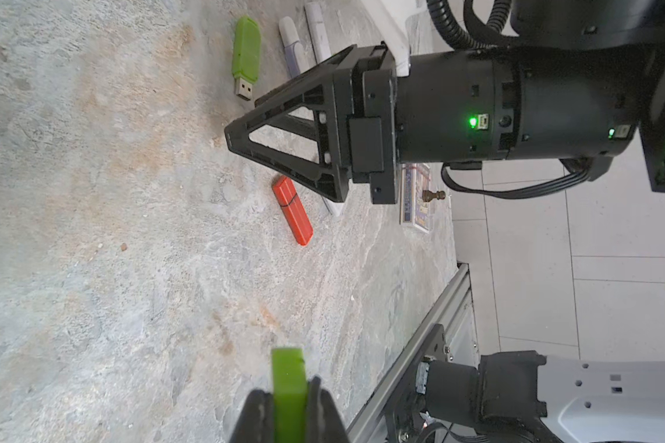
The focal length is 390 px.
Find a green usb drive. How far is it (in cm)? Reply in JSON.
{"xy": [246, 45], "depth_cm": 26.4}
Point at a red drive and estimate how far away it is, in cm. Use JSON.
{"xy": [304, 236], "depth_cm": 30.6}
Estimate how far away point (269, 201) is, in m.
0.282
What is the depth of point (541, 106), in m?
0.189
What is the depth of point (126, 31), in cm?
20.0
